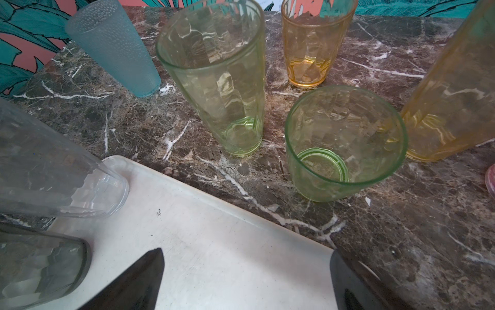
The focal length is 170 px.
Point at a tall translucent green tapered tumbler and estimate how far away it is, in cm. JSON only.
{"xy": [201, 35], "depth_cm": 16.0}
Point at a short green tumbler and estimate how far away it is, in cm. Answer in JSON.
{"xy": [360, 144], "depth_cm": 17.0}
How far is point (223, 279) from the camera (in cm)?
18.1
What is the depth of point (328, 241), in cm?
18.1
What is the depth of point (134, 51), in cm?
26.4
